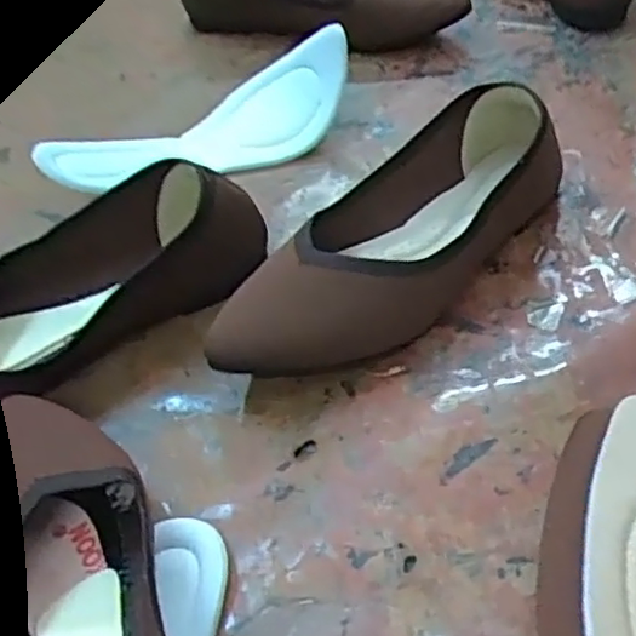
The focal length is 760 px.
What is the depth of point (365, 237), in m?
0.40
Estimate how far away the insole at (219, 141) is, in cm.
51.9
